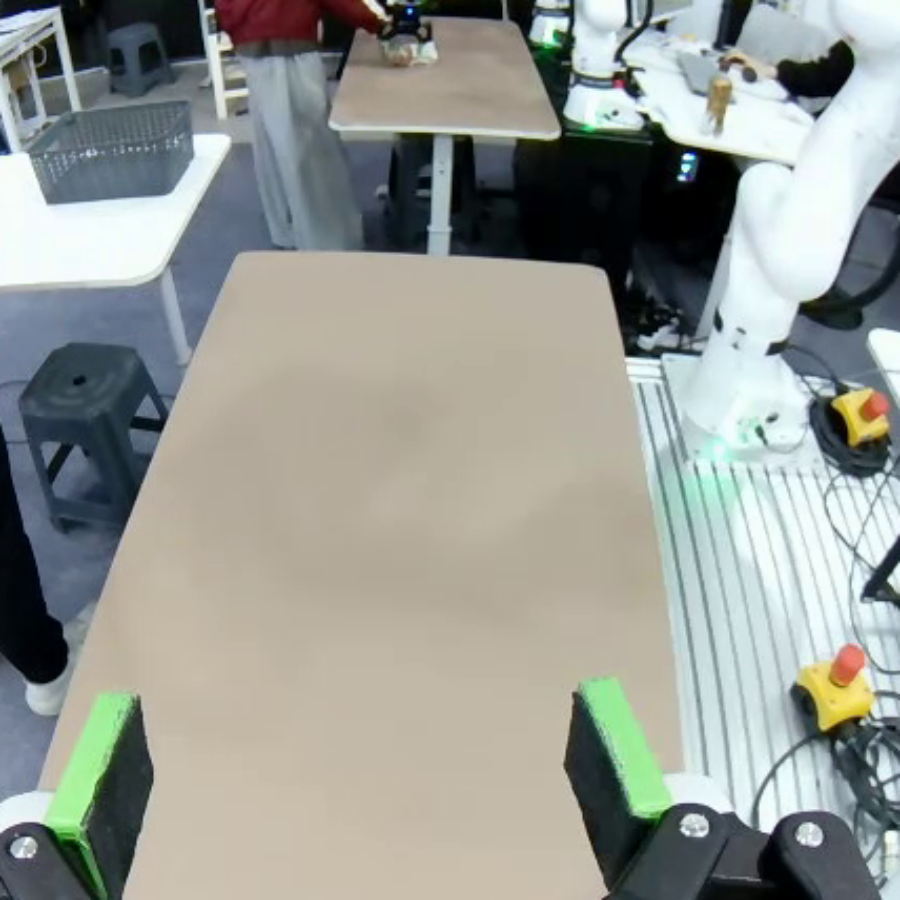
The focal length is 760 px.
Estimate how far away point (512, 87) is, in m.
1.773
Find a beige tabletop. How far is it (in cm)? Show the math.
Pixel: (381, 507)
Opposite edges: (97, 622), (667, 608)
Apparent size = √((667 − 97)² + (622 − 608)²) = 570 px
Actual size ≈ 59.4 cm
Depth = focal length × actual size ÷ apparent size = 760 × 59.4 ÷ 570 = 79.2 cm
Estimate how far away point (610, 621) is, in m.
0.742
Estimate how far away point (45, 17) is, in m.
3.208
